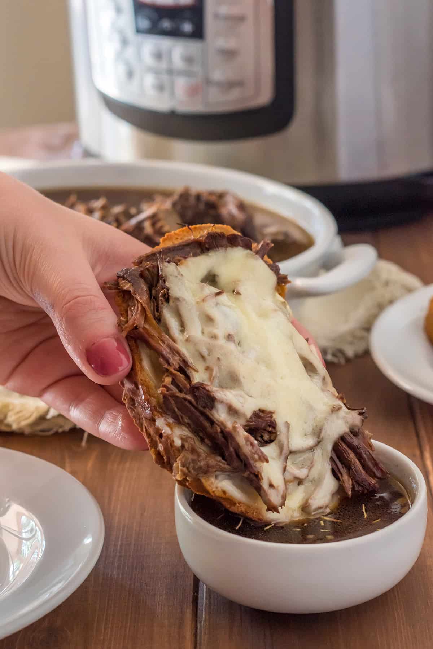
A string stretched from the open faced sandwich at pixel (236, 380) to the white bowl with handle at pixel (246, 189) would measure thirty-one centimetres.
The open faced sandwich at pixel (236, 380) is approximately eight centimetres in width.
Of the pair the white bowl with handle at pixel (246, 189) and the melted white cheese at pixel (258, 372), the one farther out is the white bowl with handle.
The open faced sandwich at pixel (236, 380) appears at a camera distance of fifty centimetres.
Measured along its longest side, the melted white cheese at pixel (258, 372) is about twelve centimetres.
In the real world, the longest dimension of the white bowl with handle at pixel (246, 189) is about twenty-four centimetres.
